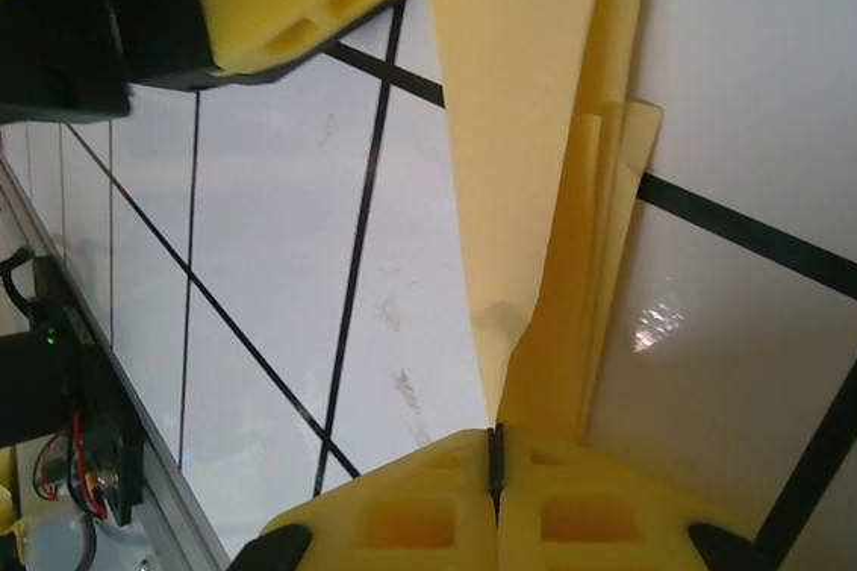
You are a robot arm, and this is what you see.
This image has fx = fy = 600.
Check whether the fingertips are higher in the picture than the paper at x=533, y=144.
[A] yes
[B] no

B

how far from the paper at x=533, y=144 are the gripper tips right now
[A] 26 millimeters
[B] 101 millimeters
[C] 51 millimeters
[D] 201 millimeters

C

